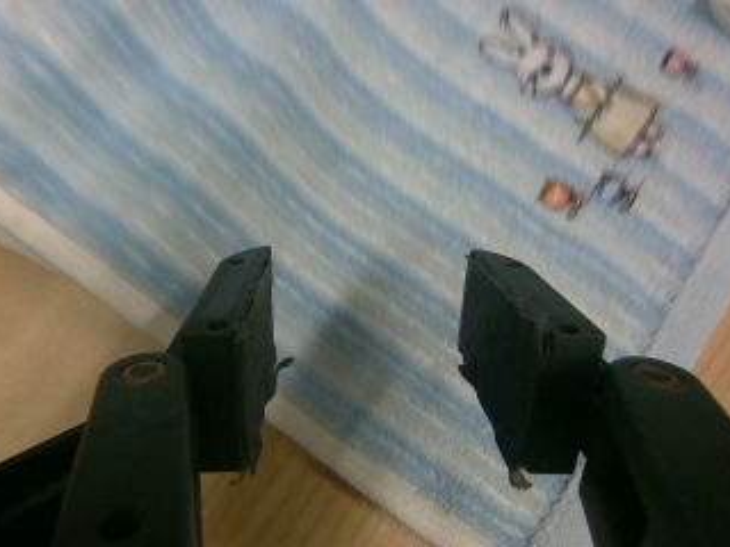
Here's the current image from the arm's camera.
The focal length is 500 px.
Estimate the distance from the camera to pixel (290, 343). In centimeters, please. about 13.5 cm
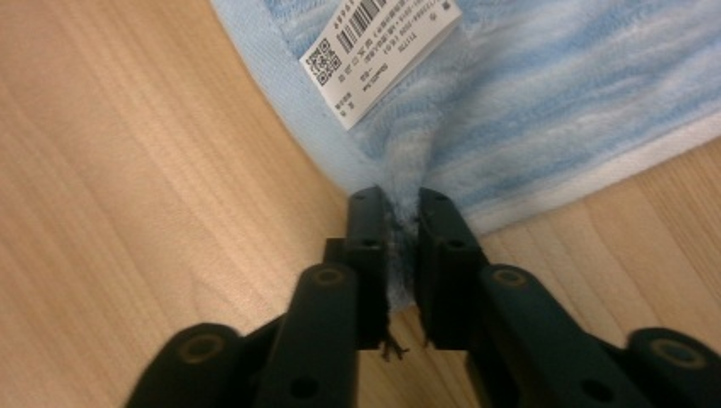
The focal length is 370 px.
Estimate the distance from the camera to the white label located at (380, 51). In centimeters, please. about 11.1 cm
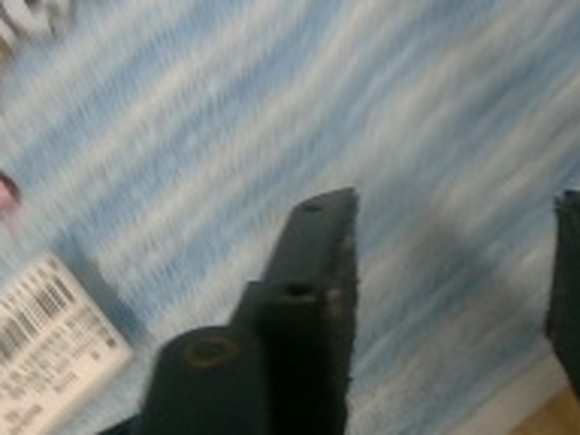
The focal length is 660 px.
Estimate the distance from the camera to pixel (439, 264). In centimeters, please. about 12.4 cm
